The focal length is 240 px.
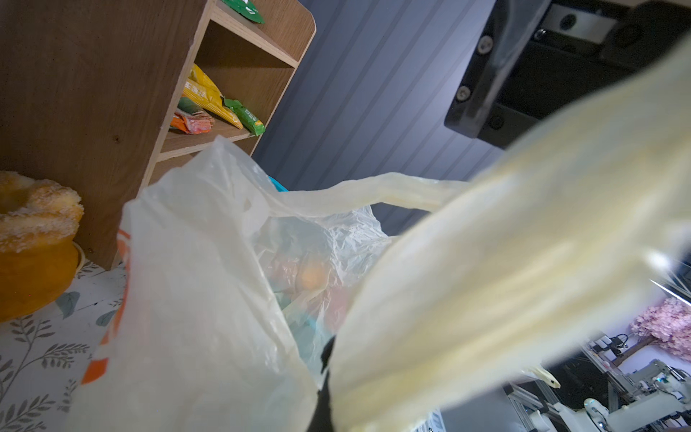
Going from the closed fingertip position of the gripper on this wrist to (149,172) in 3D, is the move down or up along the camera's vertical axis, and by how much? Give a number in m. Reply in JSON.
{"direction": "up", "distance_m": 0.097}

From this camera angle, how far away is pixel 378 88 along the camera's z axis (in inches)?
23.43

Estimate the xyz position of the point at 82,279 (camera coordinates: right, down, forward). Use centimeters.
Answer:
(-31.8, 7.1, 29.2)

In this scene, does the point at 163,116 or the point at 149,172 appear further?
the point at 149,172

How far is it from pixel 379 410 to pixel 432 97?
26.13 inches

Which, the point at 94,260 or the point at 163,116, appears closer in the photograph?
the point at 163,116

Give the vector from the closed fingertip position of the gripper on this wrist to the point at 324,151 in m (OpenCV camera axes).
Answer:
(-0.057, -0.215, 0.563)

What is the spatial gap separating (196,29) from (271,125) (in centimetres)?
42.6

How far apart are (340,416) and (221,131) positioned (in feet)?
1.438

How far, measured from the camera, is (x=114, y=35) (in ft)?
0.714

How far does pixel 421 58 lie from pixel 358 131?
21.2 centimetres

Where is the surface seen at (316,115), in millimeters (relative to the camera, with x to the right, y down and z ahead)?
(-74, -240, 619)

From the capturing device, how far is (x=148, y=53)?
0.221 meters

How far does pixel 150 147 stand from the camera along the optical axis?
252 millimetres

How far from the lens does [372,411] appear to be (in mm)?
65

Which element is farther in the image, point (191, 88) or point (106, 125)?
point (191, 88)

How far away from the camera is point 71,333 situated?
0.829 feet

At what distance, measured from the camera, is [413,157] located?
0.670 metres

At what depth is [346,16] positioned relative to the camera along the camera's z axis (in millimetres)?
536

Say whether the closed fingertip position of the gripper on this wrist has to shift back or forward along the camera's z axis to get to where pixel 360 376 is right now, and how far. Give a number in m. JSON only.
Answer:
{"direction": "back", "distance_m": 0.019}

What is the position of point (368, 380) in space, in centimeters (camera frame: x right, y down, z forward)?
(0.7, 4.8, 7.6)

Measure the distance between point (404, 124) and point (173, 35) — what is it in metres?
0.523

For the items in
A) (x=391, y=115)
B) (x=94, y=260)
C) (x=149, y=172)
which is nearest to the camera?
(x=149, y=172)

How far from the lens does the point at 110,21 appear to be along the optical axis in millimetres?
214

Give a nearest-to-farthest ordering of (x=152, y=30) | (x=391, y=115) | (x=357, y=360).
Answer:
(x=357, y=360)
(x=152, y=30)
(x=391, y=115)

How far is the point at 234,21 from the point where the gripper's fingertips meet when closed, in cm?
30.4

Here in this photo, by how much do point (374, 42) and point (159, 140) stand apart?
1.640 ft
